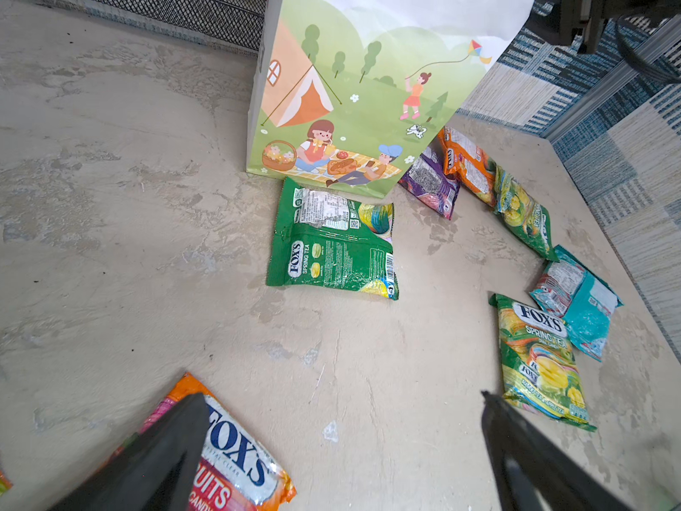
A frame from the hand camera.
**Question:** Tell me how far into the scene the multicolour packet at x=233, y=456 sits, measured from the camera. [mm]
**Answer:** About 228 millimetres.

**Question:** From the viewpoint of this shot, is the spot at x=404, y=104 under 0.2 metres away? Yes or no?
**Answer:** No.

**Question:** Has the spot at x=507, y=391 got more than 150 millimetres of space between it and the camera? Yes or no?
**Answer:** Yes.

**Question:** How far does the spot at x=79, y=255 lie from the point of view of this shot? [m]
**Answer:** About 0.275 metres.

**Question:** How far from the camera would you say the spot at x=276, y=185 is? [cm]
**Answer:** About 39.0 centimetres.

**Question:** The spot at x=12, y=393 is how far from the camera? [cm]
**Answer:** About 22.2 centimetres.

